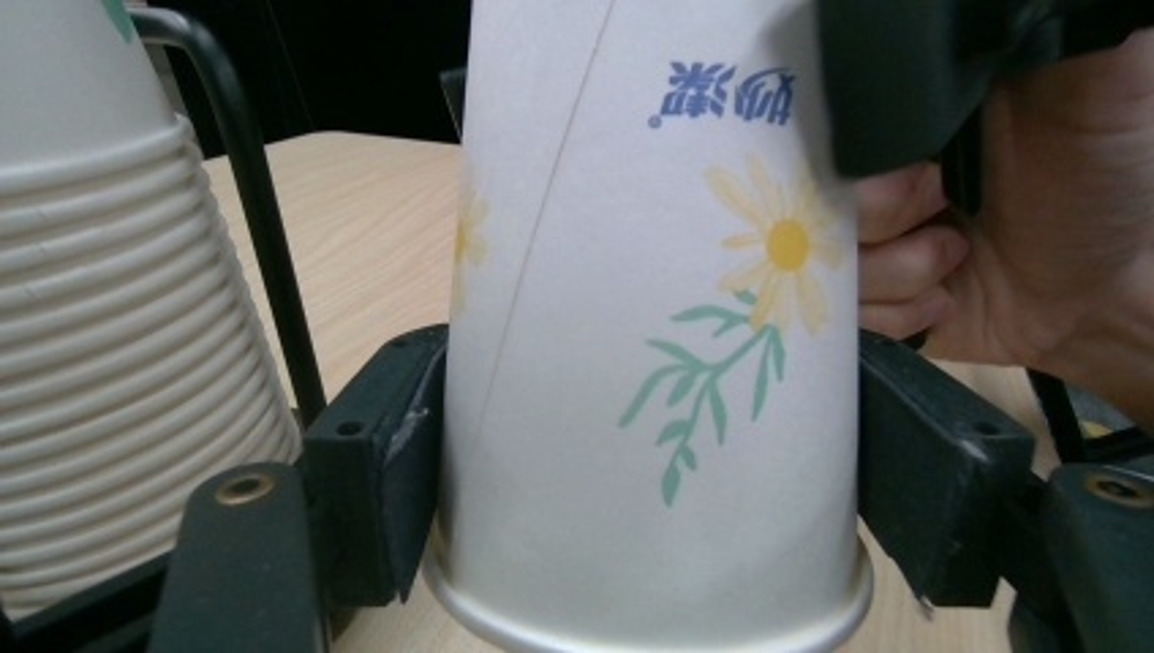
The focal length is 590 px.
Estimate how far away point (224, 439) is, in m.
0.125
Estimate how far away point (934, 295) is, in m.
0.164
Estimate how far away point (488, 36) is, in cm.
6.4
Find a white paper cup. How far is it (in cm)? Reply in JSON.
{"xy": [646, 529], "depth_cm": 5.9}
